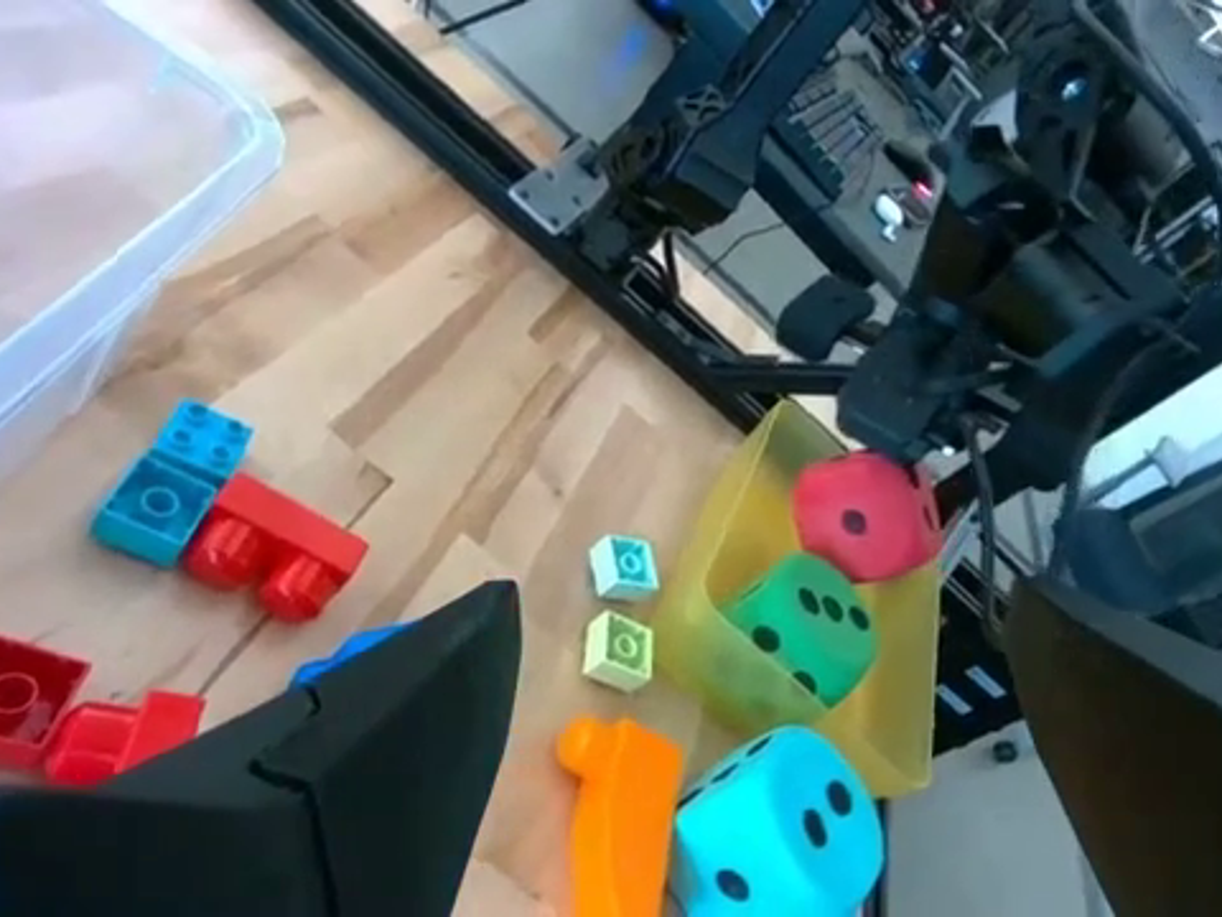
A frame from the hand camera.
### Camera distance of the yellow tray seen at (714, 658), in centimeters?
I'd estimate 46.5cm.

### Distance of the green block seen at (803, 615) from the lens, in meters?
Looks like 0.478m.

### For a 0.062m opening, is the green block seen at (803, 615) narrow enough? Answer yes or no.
no

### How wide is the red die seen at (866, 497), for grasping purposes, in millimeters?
I'd estimate 94mm.

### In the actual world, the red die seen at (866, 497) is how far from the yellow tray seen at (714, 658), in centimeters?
Approximately 14.6cm.

